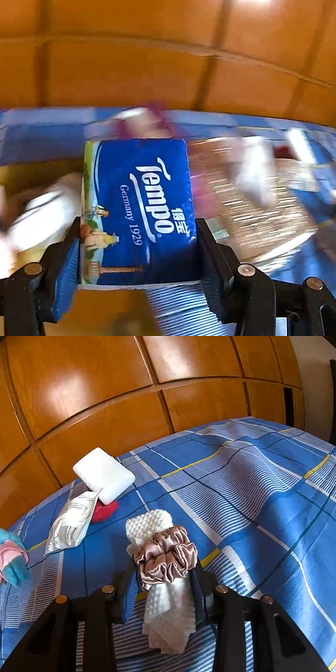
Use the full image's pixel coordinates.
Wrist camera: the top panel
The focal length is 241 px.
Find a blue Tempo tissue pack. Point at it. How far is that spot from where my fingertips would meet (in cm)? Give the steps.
Where the fingertips would meet: pixel (138, 221), depth ≈ 13.1 cm
Blue Tempo tissue pack: pixel (139, 211), depth ≈ 10.3 cm
Ahead = object depth - fingertip depth = 10.3 - 13.1 = -2.8 cm
Right of the fingertips ≈ 0.1 cm
Down from the fingertips ≈ -1.2 cm
Total distance = sqrt(ahead^2 + right^2 + down^2) = sqrt((-2.8)^2 + 0.1^2 + (-1.2)^2) = 3.0 cm
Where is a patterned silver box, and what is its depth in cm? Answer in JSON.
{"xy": [254, 211], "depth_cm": 21.1}
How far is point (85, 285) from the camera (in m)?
0.090
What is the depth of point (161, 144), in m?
0.119
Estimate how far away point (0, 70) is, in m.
0.415
